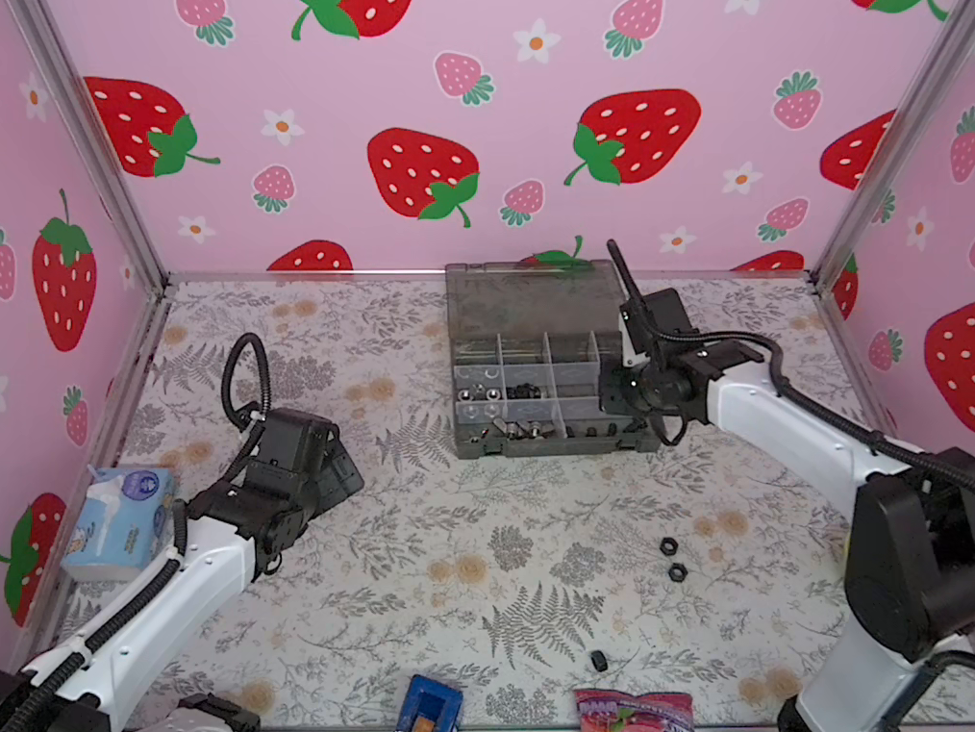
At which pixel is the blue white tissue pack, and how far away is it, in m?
(115, 528), 0.867 m
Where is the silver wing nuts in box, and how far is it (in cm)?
(514, 432), 102.0 cm
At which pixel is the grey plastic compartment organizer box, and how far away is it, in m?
(500, 318), 1.170 m
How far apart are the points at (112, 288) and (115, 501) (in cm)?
41.2
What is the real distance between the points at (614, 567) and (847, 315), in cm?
66.2
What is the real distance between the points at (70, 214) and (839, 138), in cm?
114.8
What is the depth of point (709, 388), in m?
0.649
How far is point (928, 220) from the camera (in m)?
1.017
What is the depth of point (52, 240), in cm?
95.6
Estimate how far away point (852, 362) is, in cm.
117.8
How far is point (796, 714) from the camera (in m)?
0.665
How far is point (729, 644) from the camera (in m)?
0.845
